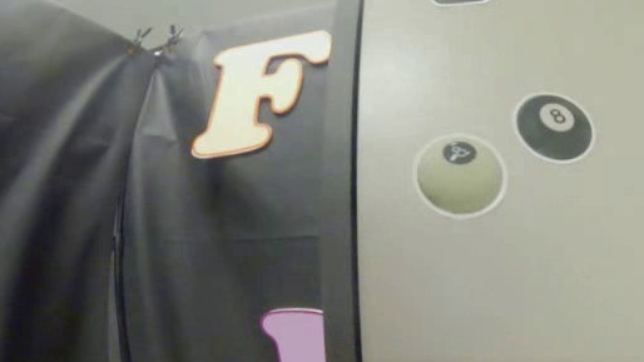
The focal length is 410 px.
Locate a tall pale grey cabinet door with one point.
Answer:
[599,336]

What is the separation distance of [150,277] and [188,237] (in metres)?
0.053

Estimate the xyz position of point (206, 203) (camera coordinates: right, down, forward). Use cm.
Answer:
(-9.3, 1.5, 32.5)

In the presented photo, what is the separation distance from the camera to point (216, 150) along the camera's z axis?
336 millimetres

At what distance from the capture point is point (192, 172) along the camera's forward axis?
0.339 m

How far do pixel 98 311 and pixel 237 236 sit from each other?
0.518 feet

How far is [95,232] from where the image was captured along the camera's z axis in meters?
0.333

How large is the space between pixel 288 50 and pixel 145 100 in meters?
0.156

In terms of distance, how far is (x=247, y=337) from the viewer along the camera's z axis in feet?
0.925

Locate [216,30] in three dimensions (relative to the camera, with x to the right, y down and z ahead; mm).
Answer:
(-117, -185, 392)

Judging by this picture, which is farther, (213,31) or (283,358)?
(213,31)

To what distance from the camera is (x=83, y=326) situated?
303 millimetres

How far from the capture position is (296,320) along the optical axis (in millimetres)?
272

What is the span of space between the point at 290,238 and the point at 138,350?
7.10 inches

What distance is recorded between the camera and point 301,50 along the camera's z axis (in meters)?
0.340

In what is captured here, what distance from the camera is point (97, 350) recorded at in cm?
30.3
